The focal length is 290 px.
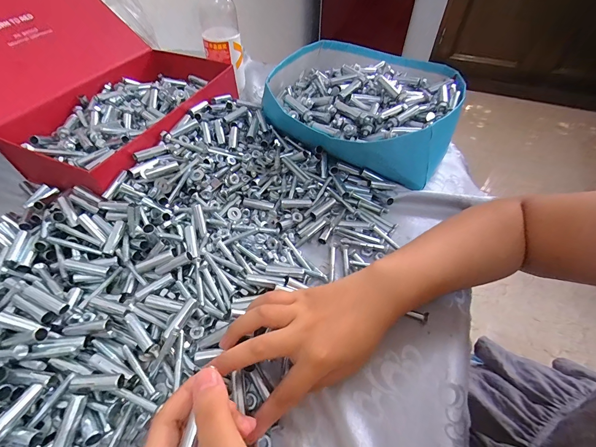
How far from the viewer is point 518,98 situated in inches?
87.43

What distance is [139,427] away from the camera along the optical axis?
0.218 metres

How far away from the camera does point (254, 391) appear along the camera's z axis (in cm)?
24.5

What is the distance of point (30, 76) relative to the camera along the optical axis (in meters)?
0.411

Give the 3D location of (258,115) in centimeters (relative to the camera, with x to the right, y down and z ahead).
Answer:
(-5.8, -16.0, 42.5)

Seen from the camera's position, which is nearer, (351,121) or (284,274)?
(284,274)

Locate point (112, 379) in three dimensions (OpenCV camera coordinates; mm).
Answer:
(-147, 124, 229)

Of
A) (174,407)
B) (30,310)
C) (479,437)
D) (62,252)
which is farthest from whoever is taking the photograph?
(479,437)

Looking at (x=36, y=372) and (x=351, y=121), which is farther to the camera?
(x=351, y=121)

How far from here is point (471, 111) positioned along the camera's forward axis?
205.4 cm

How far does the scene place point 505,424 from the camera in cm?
33.3

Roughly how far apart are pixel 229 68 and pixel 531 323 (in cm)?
129.2

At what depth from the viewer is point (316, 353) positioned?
216 millimetres

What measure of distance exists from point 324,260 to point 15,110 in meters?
0.462

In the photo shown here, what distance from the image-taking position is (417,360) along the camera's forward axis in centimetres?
26.7

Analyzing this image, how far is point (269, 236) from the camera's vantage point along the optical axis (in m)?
0.340

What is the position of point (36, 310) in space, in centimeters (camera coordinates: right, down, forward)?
(-23.2, 7.7, 25.6)

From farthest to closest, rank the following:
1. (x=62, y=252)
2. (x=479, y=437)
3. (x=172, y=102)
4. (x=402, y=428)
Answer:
(x=172, y=102) → (x=479, y=437) → (x=62, y=252) → (x=402, y=428)

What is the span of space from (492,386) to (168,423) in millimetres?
410

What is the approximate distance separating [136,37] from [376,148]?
1.582 feet

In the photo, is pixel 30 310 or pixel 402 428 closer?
pixel 402 428

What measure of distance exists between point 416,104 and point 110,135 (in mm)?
422

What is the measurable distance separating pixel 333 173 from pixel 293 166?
0.187 feet
